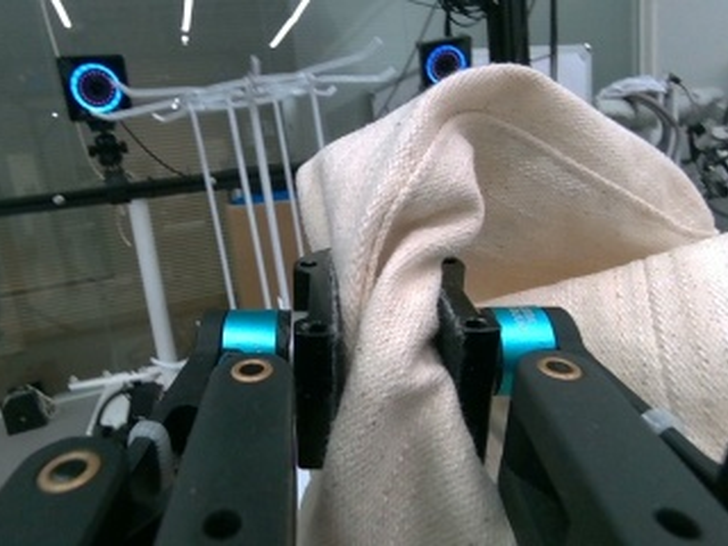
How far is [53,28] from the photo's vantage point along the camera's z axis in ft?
7.152

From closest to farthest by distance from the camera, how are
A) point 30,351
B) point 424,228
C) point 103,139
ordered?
point 424,228 → point 103,139 → point 30,351

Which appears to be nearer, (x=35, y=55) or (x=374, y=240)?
(x=374, y=240)

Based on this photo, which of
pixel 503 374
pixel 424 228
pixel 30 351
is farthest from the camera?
pixel 30 351

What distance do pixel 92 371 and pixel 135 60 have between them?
63.74 inches

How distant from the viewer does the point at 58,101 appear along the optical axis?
2229 millimetres

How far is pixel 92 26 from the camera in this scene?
2230 mm

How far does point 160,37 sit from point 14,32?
2.100 ft

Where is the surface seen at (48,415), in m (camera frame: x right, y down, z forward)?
(-1.550, 0.701, 2.301)

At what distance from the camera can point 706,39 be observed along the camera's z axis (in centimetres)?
277.2

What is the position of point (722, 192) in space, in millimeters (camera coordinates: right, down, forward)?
(1753, -398, 2569)

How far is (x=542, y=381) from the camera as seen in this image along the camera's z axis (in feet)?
0.245

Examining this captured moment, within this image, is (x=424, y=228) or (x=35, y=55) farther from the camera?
(x=35, y=55)

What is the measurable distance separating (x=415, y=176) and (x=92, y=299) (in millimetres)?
2768

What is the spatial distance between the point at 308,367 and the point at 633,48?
12.029 feet

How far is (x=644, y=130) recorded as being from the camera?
8.534ft

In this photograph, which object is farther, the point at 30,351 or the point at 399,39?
the point at 399,39

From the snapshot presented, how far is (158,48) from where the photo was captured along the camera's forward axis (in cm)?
235.3

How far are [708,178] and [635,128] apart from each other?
0.431 metres

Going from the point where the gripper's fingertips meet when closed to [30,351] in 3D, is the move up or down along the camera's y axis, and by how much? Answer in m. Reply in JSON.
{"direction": "down", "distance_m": 0.399}

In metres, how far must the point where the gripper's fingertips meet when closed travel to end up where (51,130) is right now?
2.694

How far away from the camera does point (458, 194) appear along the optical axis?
0.112 meters

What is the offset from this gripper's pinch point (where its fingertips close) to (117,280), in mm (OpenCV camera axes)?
(-1297, 35, 2383)

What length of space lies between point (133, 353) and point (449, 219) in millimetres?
2811

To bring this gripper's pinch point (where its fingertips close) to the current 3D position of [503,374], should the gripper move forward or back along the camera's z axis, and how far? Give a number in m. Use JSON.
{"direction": "back", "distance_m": 0.024}

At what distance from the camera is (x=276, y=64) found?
8.447 feet

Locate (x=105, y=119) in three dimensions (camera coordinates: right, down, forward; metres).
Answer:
(-0.570, -0.339, 1.043)
